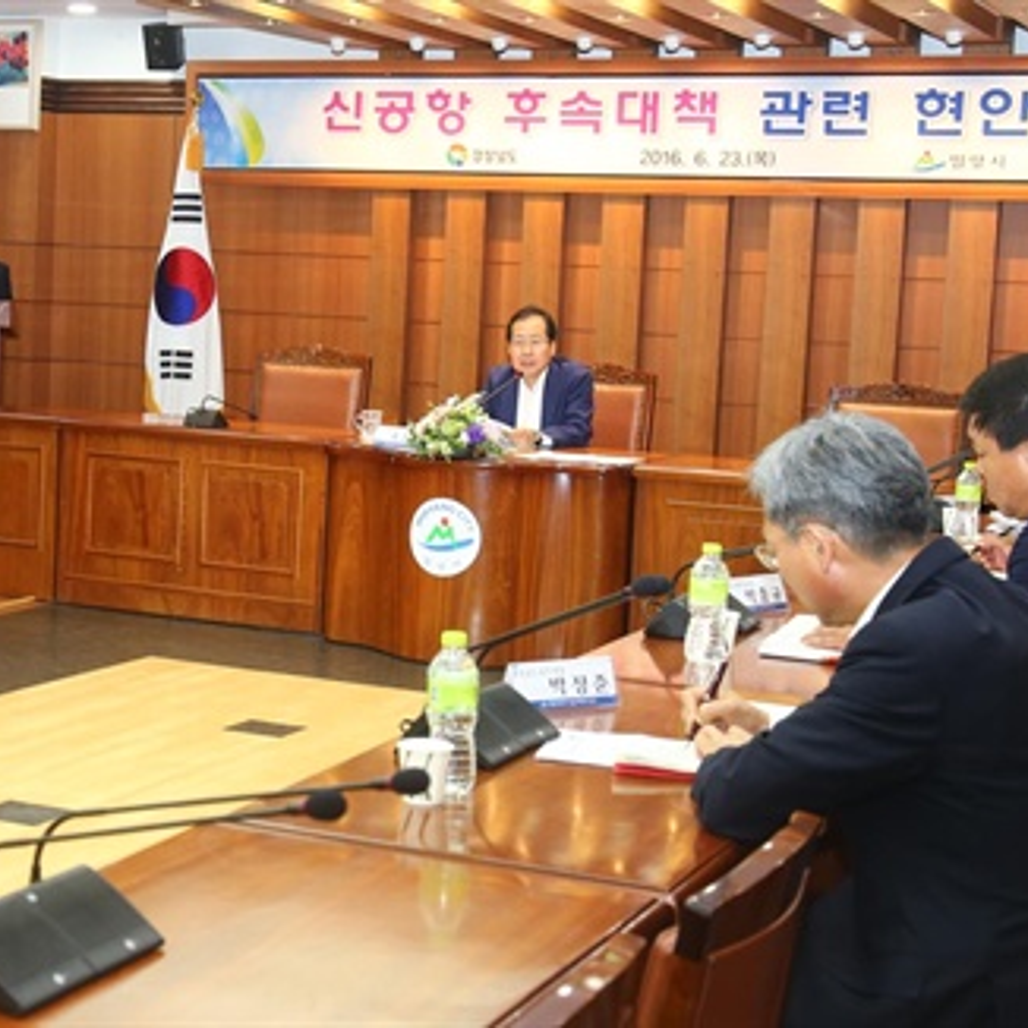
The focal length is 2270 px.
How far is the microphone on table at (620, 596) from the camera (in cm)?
396.3
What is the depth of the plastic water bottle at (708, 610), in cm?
448.4
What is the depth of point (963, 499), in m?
6.26
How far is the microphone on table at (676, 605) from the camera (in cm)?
476.6
